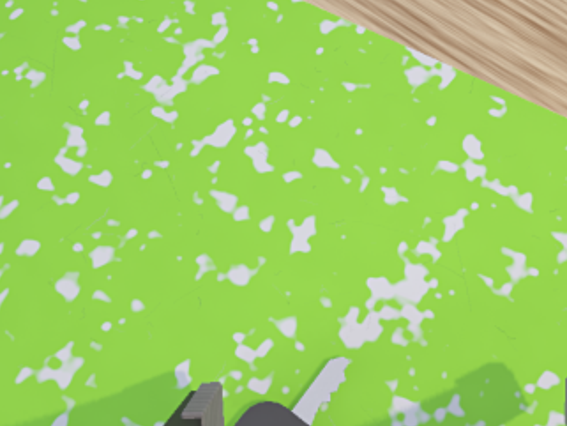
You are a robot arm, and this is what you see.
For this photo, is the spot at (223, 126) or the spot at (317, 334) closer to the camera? the spot at (317, 334)
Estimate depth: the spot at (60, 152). 225 millimeters
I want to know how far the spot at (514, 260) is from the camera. 195 millimeters
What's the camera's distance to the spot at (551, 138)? 211 millimeters
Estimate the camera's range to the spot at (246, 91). 229 millimeters
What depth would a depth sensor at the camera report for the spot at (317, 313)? 194 millimeters
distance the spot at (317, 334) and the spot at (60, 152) 103 millimeters
